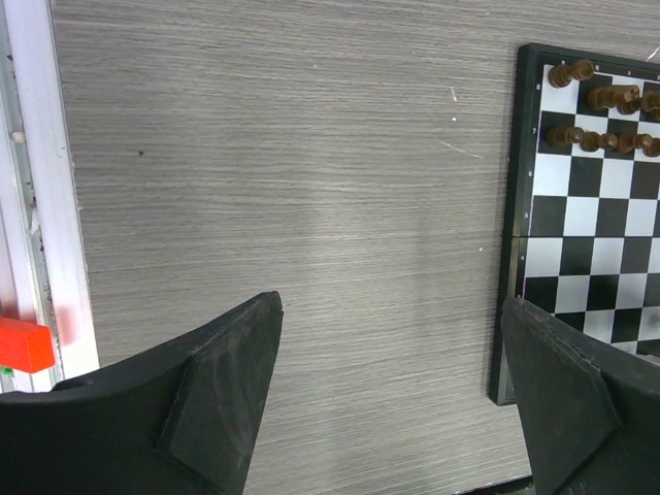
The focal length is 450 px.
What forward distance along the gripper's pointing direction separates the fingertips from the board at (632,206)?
Around 18.6 centimeters
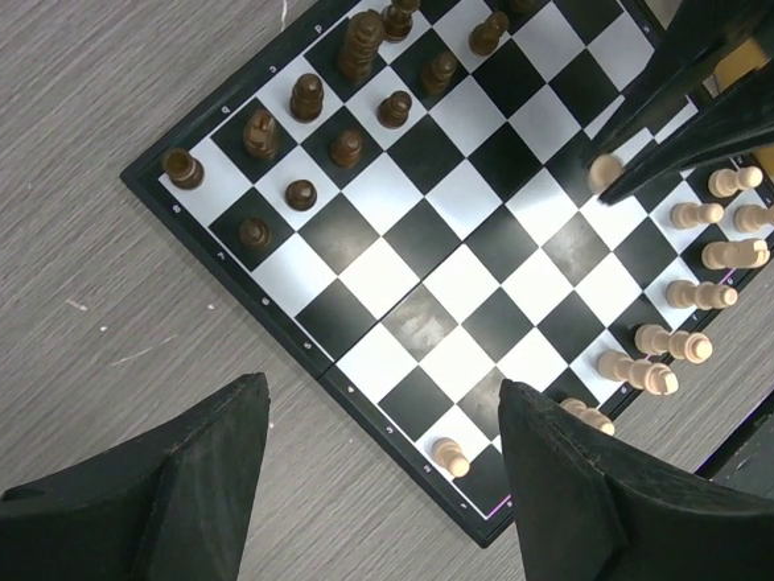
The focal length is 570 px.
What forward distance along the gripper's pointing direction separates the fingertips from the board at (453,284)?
Around 13.4 centimeters
